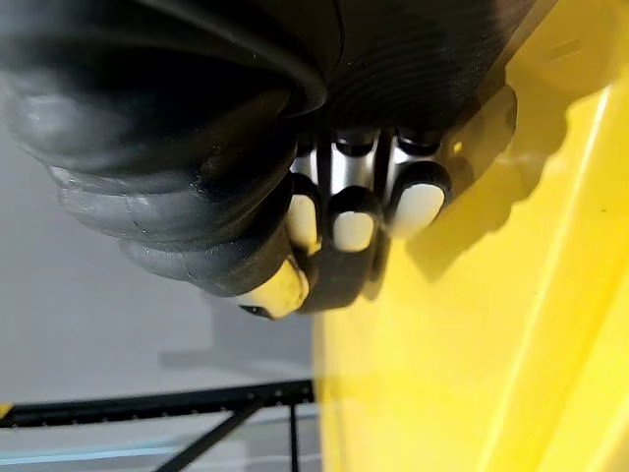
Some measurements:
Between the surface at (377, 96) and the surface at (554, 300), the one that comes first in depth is the surface at (377, 96).
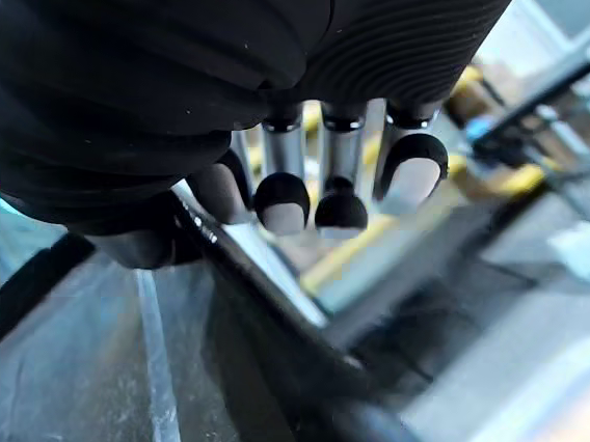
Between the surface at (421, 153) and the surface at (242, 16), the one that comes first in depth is the surface at (242, 16).
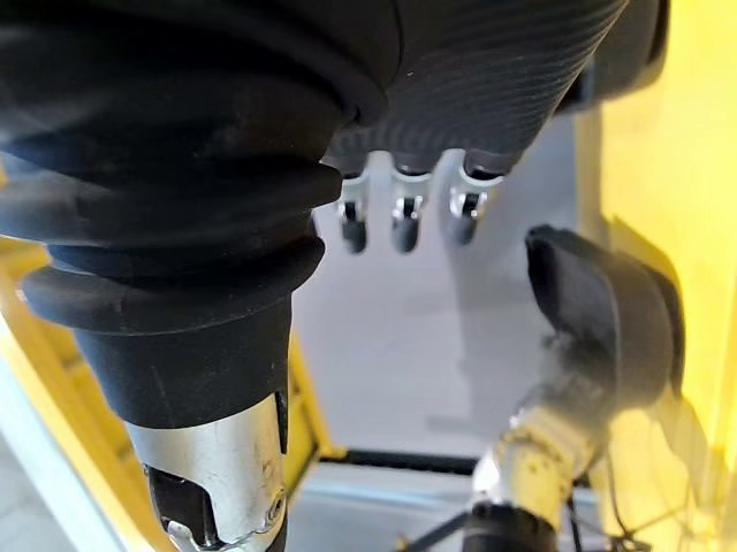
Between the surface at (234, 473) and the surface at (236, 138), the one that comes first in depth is the surface at (236, 138).
